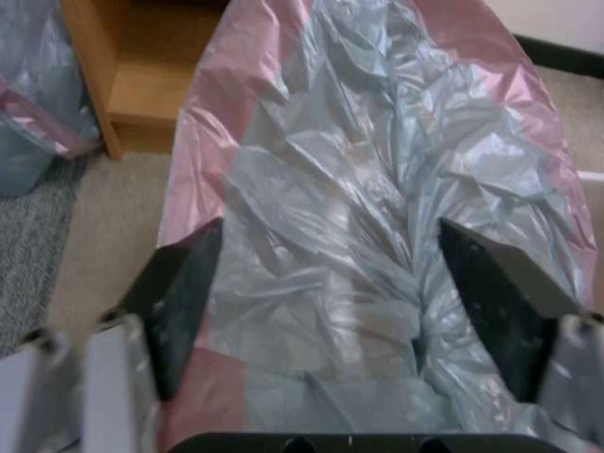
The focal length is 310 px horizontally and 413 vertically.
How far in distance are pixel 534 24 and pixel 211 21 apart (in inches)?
31.63

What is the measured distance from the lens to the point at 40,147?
0.333 m

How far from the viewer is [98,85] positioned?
0.359 meters

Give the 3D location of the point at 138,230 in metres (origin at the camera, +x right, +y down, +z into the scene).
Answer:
(-0.214, 0.005, 0.400)

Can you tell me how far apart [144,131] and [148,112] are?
30 mm

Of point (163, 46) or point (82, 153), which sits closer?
point (82, 153)

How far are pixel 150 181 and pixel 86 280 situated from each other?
126mm

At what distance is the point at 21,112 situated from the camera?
1.024 feet

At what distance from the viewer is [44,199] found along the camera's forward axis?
1.276 ft

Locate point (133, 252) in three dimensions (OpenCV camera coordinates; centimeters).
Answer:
(-21.3, 2.5, 38.8)

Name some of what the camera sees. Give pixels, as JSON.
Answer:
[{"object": "bag", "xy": [352, 189]}]

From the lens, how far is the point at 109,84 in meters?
0.388

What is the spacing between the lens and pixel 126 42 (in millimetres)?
435

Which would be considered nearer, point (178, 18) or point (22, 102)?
point (22, 102)

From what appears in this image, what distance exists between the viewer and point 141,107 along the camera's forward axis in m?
0.398

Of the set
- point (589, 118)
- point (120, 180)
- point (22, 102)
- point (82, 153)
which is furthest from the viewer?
point (589, 118)

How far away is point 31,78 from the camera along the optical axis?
0.316m

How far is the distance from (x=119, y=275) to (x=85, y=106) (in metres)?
0.156
